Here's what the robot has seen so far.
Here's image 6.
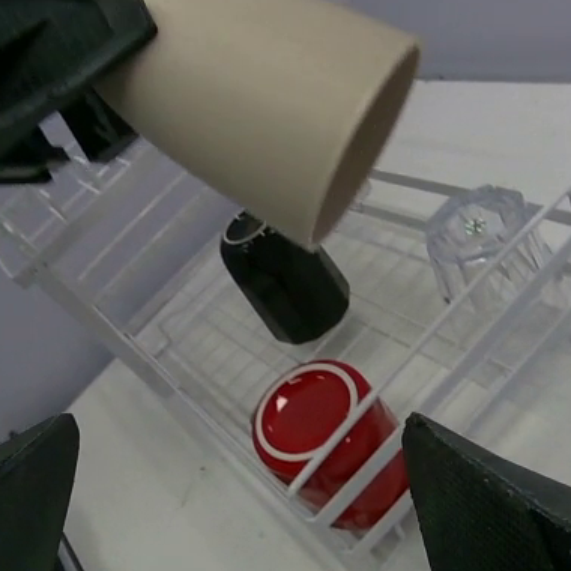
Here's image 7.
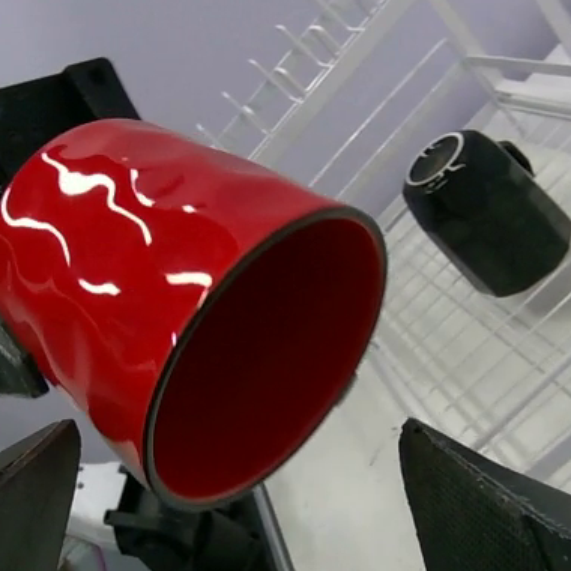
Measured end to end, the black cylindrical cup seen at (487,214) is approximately 12.5 centimeters.
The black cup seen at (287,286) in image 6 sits 48.1 centimeters from the camera.
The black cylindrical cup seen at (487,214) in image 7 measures 8.0 centimeters across.
